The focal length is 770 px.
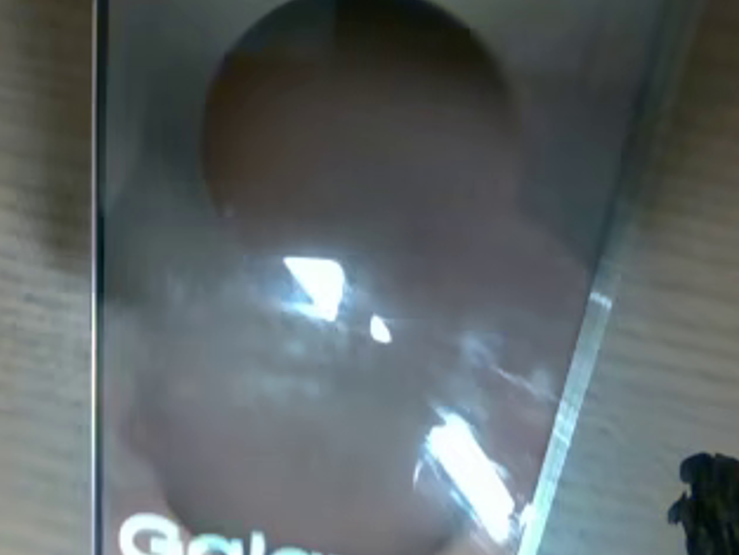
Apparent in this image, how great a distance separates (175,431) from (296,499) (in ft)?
0.078

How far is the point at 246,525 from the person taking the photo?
0.136m

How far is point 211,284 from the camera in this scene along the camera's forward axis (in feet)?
0.381

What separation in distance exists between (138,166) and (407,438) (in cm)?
6.0

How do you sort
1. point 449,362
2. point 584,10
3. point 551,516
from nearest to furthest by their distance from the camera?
point 584,10 → point 449,362 → point 551,516

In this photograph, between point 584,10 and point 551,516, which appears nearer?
point 584,10

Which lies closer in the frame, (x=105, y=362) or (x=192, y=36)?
(x=192, y=36)

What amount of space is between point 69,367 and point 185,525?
0.113 feet

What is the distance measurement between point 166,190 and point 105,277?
0.018 metres

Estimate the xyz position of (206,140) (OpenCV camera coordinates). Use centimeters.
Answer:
(-2.3, -1.9, 10.7)

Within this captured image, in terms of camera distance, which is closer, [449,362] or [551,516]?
[449,362]

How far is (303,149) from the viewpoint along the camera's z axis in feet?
0.352

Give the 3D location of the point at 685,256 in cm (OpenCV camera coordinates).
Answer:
(4.9, -0.4, 12.4)

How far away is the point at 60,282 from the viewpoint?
127 millimetres

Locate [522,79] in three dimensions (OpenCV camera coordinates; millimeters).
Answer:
(21, -27, 103)

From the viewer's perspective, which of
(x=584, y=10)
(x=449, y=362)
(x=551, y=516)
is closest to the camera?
(x=584, y=10)

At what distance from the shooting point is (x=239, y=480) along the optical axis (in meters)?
0.132

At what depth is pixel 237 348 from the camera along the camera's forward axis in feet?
0.396

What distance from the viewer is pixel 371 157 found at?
0.353 ft

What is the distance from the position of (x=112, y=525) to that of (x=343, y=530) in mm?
41

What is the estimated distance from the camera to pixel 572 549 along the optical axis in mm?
149

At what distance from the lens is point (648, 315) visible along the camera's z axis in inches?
5.03
